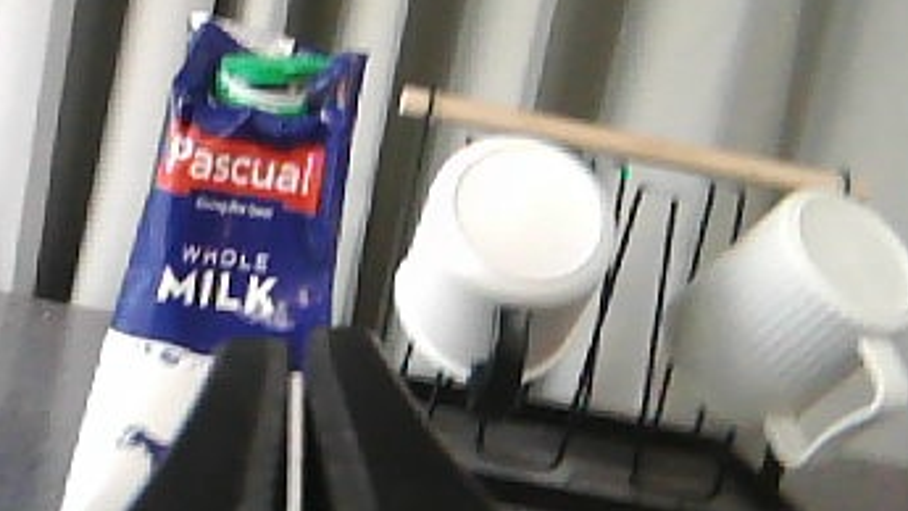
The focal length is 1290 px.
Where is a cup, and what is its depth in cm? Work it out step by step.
Location: (793, 317)
Endpoints: (725, 415), (900, 240)
Size in the image = sqrt((900 - 725)**2 + (415 - 240)**2) = 247 px
Physical size ~ 11.9 cm
Depth = focal length * physical size / size in the image = 1290 * 11.9 / 247 = 62.1 cm
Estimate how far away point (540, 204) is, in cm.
59.6
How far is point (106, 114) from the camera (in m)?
0.81
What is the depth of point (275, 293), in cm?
39.1
